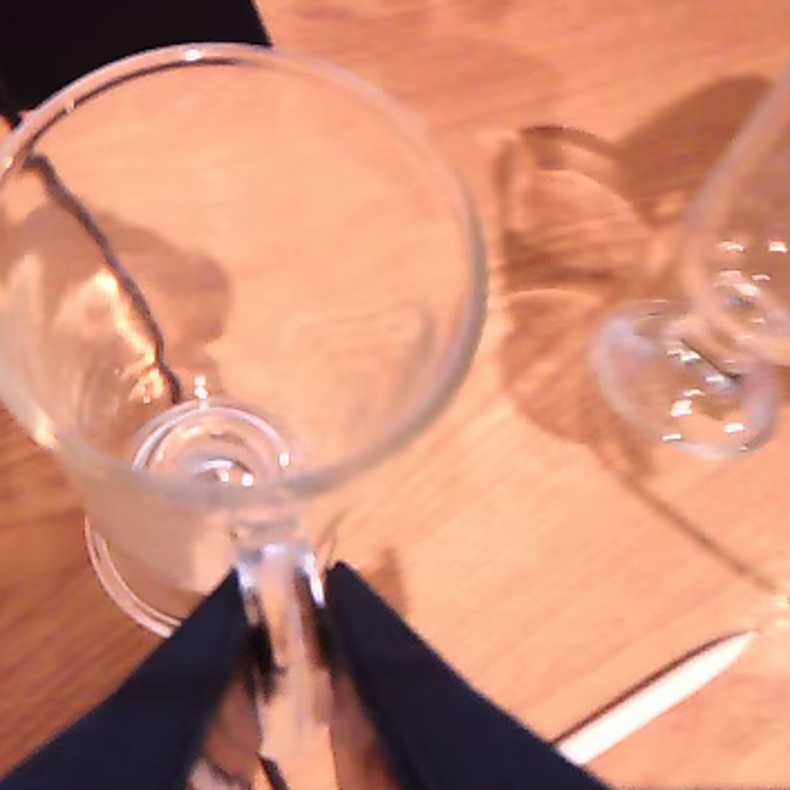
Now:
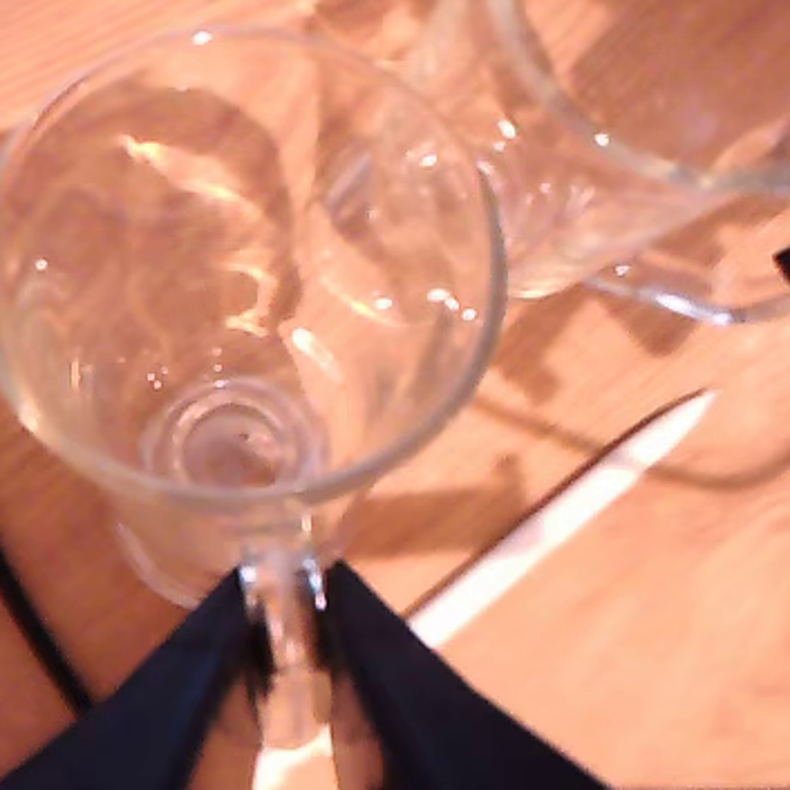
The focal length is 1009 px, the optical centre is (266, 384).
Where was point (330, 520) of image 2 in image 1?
hidden
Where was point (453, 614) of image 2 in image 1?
hidden
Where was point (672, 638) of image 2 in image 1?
out of view
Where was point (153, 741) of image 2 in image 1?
on the gripper
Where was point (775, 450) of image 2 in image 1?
out of view
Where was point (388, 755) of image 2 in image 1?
on the gripper
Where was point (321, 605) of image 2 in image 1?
on the gripper
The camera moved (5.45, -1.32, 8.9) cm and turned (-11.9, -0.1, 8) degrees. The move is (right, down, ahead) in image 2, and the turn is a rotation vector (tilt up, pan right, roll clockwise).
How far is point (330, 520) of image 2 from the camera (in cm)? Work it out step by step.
Same point in image 1: hidden, so can't triangulate
Estimated depth ≈ 22.9 cm
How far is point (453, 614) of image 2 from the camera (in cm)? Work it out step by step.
Same point in image 1: hidden, so can't triangulate
Estimated depth ≈ 23.0 cm
